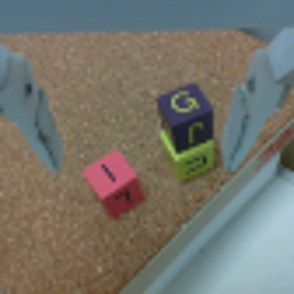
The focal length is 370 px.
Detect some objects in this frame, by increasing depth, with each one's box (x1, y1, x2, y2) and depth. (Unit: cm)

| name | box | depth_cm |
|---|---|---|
| purple letter cube | [158, 84, 214, 150] | 27.2 |
| red letter cube | [84, 150, 144, 217] | 28.7 |
| lime green cube | [161, 130, 214, 182] | 30.6 |
| white tray | [122, 119, 294, 294] | 38.8 |

